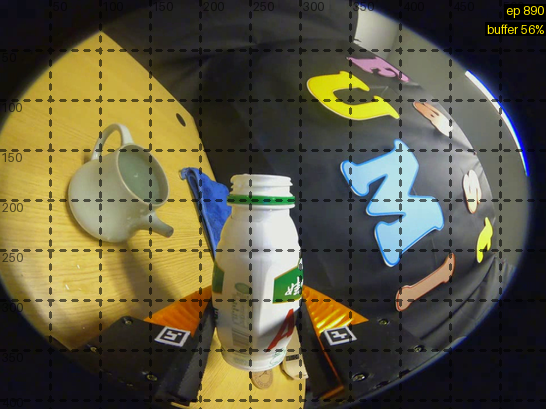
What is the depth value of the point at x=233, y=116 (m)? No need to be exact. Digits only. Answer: 0.52
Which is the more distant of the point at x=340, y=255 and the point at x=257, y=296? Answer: point at x=340, y=255
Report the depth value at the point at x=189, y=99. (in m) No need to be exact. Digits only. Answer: 0.55
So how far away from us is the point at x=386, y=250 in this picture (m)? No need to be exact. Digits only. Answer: 0.42
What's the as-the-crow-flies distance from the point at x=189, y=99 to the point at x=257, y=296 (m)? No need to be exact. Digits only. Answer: 0.78
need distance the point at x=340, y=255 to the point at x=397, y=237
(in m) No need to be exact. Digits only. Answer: 0.19
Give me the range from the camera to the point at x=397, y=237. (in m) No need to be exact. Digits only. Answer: 0.42
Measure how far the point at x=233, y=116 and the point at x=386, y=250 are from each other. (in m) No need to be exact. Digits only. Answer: 0.66
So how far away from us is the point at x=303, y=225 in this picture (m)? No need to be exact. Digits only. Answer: 0.46
